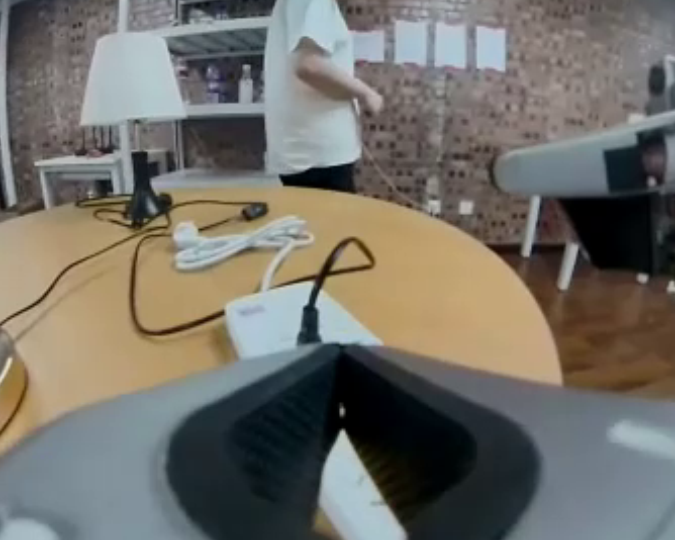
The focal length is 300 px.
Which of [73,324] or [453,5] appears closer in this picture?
[73,324]

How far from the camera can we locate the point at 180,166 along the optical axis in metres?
1.869

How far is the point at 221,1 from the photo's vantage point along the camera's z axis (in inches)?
53.77

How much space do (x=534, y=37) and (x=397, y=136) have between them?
1.172 meters

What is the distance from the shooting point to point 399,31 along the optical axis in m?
1.455

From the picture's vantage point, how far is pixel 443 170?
6.058 feet

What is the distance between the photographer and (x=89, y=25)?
4.643 ft

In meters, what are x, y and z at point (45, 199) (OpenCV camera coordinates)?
(-1.977, -0.366, 1.527)

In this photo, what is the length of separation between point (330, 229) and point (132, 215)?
362 mm

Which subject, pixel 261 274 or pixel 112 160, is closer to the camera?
pixel 261 274

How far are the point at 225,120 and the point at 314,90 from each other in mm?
1278

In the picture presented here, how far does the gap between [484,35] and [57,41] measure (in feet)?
10.850

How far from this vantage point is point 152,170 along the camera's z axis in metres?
1.813

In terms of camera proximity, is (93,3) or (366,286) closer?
(366,286)

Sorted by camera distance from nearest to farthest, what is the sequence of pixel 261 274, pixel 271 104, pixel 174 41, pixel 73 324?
pixel 73 324, pixel 261 274, pixel 271 104, pixel 174 41

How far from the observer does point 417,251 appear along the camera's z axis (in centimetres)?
43.7

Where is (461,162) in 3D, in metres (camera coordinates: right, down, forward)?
(0.821, -0.670, 1.817)

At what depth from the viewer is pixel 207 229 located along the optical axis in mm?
497

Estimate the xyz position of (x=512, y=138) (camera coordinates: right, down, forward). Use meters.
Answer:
(1.174, -0.816, 1.728)

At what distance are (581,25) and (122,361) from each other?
2.732m

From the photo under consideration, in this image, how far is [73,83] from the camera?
1.628m

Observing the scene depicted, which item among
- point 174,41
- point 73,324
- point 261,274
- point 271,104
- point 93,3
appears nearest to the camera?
point 73,324

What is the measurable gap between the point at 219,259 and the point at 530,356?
1.141 feet
